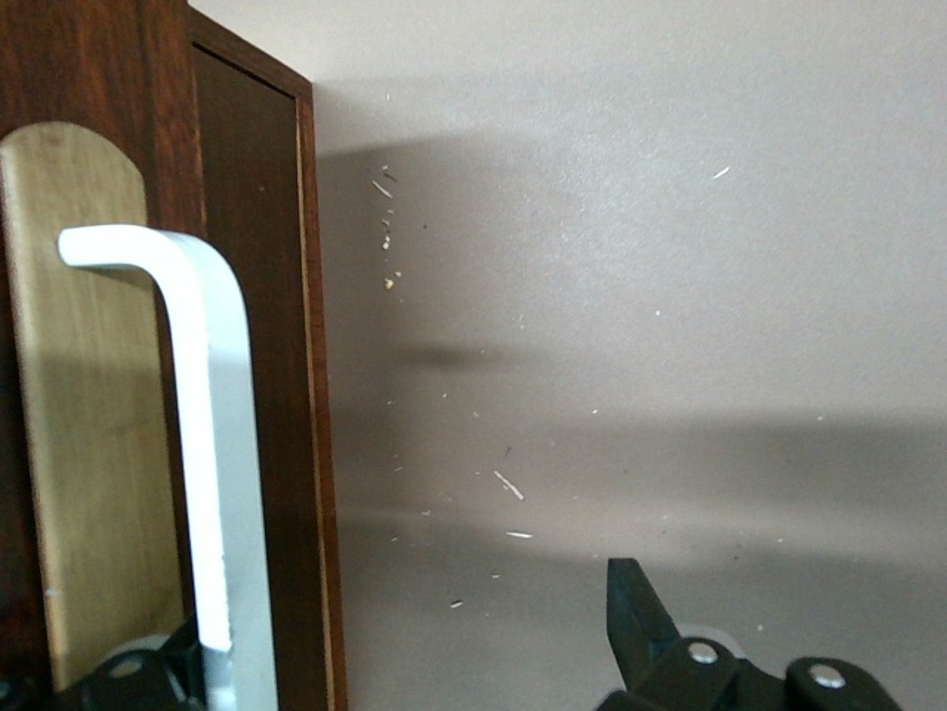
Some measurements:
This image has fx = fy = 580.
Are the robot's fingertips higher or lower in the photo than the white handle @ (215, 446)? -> The robot's fingertips are lower in the photo.
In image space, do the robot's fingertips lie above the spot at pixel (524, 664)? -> Yes.
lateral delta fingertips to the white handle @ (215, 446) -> Approximately 36 millimetres left.
